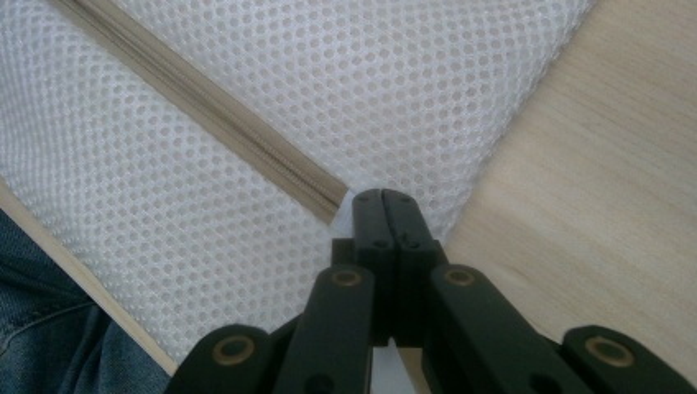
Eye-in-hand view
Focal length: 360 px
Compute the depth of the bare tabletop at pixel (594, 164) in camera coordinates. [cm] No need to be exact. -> 10 cm
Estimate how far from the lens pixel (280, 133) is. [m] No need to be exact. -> 0.12 m
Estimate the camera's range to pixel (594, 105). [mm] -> 106 mm
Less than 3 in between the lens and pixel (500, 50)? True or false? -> False
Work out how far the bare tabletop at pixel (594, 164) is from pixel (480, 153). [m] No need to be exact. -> 0.03 m
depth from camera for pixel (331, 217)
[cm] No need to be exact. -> 10 cm
